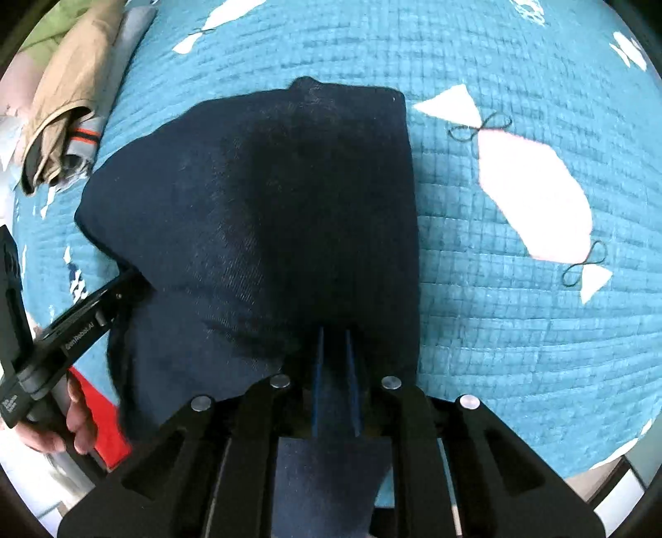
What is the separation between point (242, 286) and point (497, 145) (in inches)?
7.63

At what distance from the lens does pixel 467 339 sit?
0.496ft

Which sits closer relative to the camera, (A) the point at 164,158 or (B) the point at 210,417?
(B) the point at 210,417

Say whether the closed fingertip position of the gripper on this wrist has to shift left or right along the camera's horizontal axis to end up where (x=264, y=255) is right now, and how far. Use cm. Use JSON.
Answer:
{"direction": "left", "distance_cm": 3.9}

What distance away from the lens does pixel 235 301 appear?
0.150 m

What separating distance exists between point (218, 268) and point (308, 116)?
0.109 metres

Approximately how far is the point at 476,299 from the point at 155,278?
9.11 inches

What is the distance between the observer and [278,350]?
0.488 feet

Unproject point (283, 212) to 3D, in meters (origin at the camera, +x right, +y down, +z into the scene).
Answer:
(-0.026, -0.033, 0.138)

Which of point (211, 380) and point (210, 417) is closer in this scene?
point (210, 417)

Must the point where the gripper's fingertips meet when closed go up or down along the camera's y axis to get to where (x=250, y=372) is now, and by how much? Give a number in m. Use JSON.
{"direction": "down", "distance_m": 0.031}

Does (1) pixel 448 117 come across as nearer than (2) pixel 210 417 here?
No

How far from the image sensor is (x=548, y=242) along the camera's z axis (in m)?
0.129

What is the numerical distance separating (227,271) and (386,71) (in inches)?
7.02

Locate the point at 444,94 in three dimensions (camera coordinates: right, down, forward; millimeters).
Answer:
(80, -124, 134)

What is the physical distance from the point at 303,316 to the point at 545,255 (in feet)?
0.559

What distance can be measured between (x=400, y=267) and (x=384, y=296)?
0.72 inches

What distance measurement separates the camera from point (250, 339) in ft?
0.501

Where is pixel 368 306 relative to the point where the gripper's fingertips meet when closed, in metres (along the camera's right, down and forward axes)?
(0.020, -0.017, 0.010)

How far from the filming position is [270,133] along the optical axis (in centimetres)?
13.6

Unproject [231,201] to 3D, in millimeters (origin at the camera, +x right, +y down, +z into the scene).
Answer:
(-60, -42, 143)

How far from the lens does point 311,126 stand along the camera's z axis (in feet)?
0.440

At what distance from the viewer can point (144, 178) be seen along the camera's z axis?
150mm

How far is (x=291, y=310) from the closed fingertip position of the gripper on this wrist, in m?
0.031

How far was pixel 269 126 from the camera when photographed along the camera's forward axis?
13.6cm
